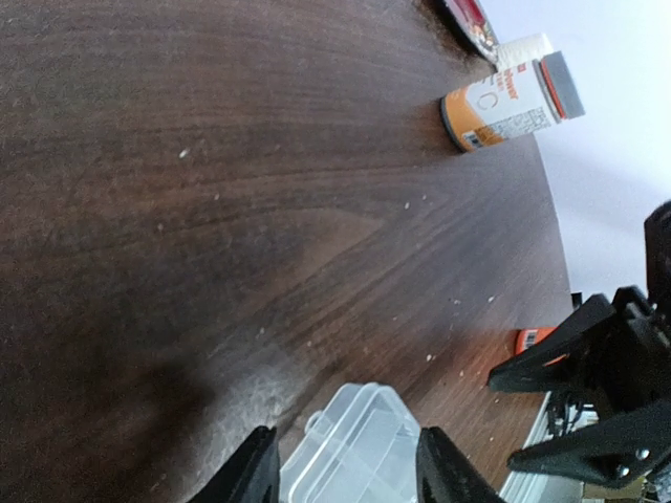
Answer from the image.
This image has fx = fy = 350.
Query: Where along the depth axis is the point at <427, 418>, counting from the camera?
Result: 7.5 in
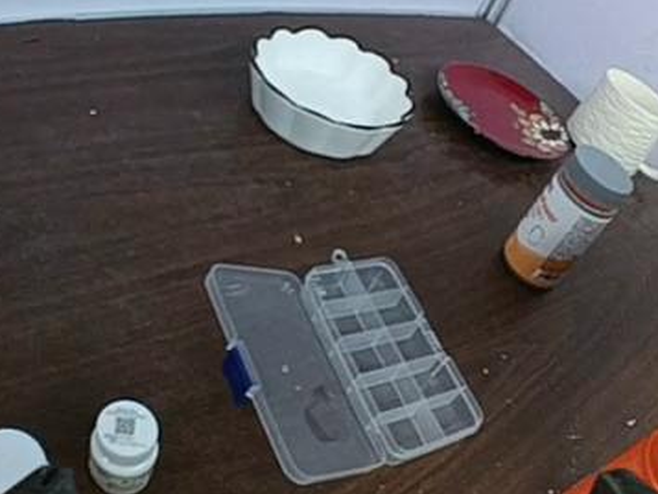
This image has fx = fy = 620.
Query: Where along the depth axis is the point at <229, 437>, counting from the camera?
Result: 12.0 in
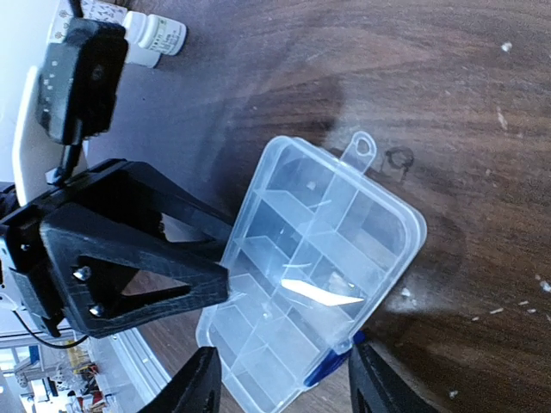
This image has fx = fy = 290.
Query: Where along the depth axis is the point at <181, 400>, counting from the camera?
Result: 2.4 in
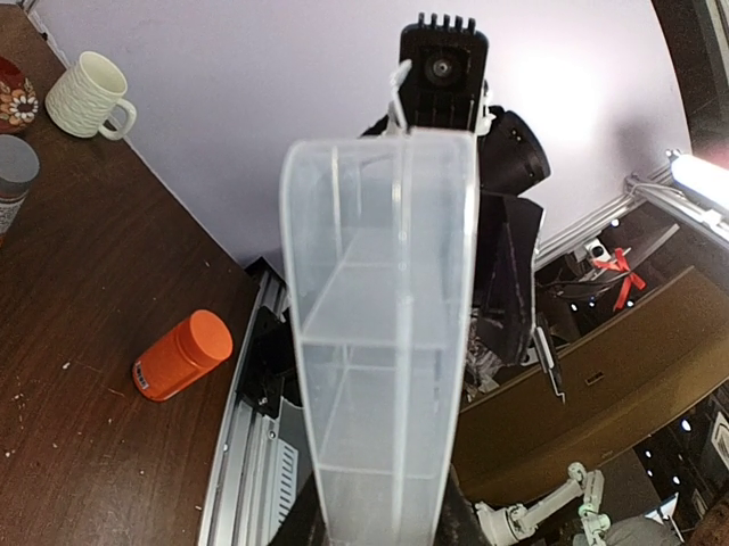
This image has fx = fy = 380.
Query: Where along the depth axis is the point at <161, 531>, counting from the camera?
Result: 10.0 in
